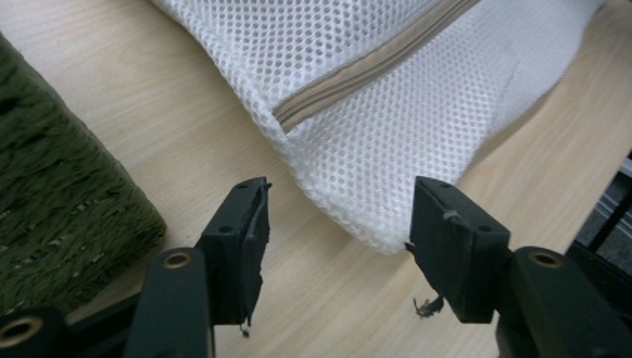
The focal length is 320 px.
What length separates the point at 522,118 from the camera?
0.758ft

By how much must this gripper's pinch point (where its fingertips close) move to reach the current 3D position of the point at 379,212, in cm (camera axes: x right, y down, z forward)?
(1.9, 0.8, 3.4)

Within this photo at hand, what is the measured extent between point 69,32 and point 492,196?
11.00 inches

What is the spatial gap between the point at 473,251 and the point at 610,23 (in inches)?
14.97

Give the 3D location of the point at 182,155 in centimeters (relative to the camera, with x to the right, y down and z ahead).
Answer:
(-7.2, -1.3, 17.5)

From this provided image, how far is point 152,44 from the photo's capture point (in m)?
0.206

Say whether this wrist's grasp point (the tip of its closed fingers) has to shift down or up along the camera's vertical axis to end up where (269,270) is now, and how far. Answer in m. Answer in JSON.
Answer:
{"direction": "down", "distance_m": 0.037}

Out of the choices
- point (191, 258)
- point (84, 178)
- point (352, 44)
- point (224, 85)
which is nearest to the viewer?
point (191, 258)

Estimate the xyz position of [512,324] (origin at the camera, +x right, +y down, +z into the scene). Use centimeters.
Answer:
(4.1, 3.1, 6.8)

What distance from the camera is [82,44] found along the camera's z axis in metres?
0.196

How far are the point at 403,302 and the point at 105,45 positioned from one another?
0.750 ft

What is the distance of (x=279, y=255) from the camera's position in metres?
0.160

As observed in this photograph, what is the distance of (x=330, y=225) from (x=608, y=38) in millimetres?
329

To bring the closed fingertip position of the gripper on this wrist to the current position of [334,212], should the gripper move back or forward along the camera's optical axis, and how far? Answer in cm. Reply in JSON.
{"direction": "forward", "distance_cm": 3.4}

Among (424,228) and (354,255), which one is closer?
(424,228)

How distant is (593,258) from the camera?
12.84 inches

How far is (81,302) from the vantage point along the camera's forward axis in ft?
0.430

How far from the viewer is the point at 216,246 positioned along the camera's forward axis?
72mm

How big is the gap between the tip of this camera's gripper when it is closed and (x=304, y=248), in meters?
0.059

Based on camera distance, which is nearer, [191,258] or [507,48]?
[191,258]

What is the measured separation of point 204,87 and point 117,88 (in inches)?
1.93

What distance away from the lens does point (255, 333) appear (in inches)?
5.62

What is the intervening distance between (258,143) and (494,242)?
141 millimetres

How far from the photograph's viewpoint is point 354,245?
0.168m

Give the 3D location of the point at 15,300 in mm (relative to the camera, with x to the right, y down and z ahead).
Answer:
(-96, 39, 103)

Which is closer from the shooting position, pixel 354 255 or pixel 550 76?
pixel 354 255

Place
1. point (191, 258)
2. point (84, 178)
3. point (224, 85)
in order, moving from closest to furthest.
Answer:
point (191, 258), point (84, 178), point (224, 85)
